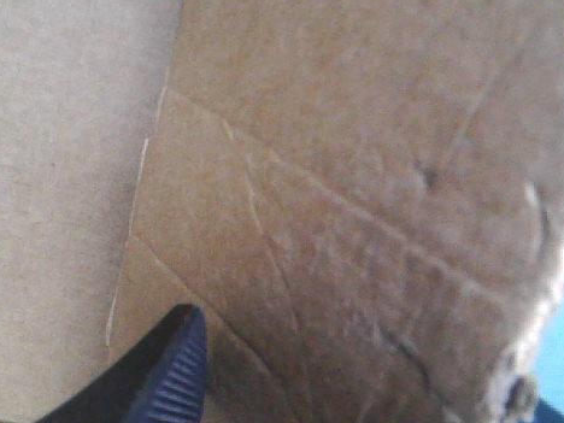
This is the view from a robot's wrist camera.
How far does the camera sit from the point at (441, 127)? 88mm
How far does the camera sit from the creased box wall near (398, 174)? Not visible? Then just say "not visible". 93mm
